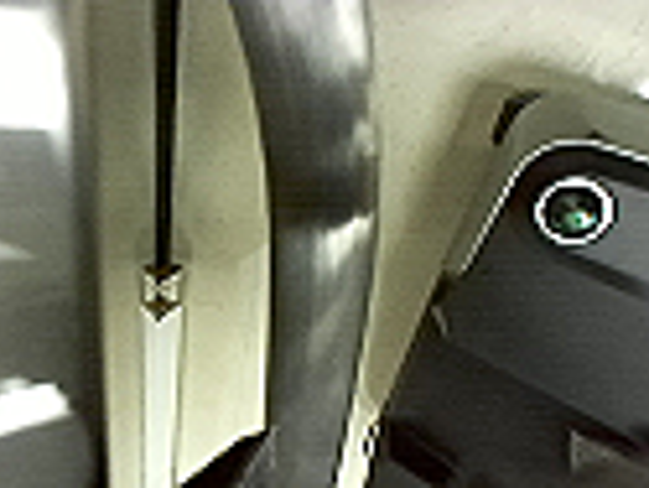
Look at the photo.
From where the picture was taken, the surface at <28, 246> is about 12.3 centimetres away.
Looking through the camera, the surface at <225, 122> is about 79.8 centimetres away.
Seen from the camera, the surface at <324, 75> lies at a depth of 22.4 centimetres.
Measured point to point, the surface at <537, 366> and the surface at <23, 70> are 43.3 centimetres apart.
